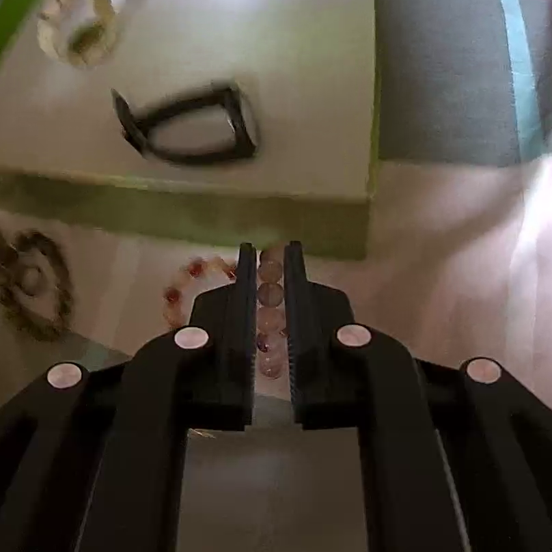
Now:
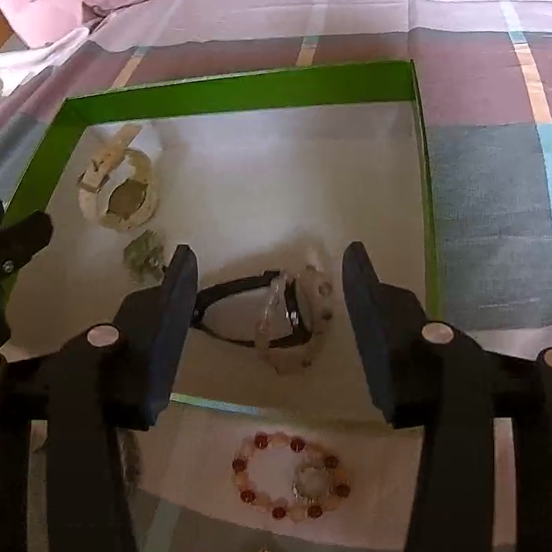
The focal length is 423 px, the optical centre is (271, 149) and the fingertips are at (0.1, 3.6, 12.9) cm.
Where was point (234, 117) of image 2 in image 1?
out of view
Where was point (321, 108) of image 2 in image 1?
out of view
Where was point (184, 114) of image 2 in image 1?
out of view
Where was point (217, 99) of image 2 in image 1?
out of view
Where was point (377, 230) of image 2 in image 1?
[329, 54]
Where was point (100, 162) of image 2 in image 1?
out of view
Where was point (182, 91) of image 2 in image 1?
out of view
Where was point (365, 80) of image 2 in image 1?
out of view
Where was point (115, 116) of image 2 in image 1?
out of view
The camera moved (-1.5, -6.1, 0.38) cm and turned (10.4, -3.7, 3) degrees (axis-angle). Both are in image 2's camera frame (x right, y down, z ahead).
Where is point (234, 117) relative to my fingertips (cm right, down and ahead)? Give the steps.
Match in image 1: out of view, so can't triangulate
Depth: about 30.9 cm
Right of the camera = (x - centre x) * depth / focal length = (234 - 271) * 30.9 / 423 = -2.7 cm
Down from the camera = (y - centre y) * depth / focal length = (117 - 149) * 30.9 / 423 = -2.3 cm
From the fingertips = (right, down, depth) - fingertips = (-2.7, -2.3, 30.9) - (0.1, 3.6, 12.9) = (-2.8, -5.9, 18.0) cm
Between the fingers? no
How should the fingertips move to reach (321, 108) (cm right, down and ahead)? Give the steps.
Match in image 1: out of view, so can't triangulate
Depth: about 28.9 cm
Right of the camera = (x - centre x) * depth / focal length = (321 - 271) * 28.9 / 423 = 3.4 cm
Down from the camera = (y - centre y) * depth / focal length = (108 - 149) * 28.9 / 423 = -2.8 cm
From the fingertips = (right, down, depth) - fingertips = (3.4, -2.8, 28.9) - (0.1, 3.6, 12.9) = (3.3, -6.4, 16.0) cm
Between the fingers? no
